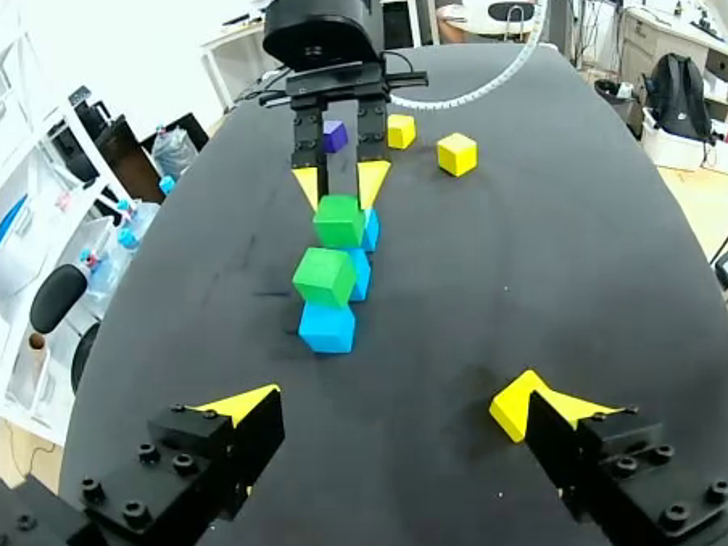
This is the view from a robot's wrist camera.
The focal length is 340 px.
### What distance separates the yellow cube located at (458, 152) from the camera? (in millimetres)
approx. 321 millimetres

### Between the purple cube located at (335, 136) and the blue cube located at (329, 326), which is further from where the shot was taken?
the purple cube

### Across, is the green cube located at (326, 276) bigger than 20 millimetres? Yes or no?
yes

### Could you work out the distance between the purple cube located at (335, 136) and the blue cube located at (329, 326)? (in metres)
approx. 0.265 metres

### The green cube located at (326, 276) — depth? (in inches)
approx. 8.4 inches

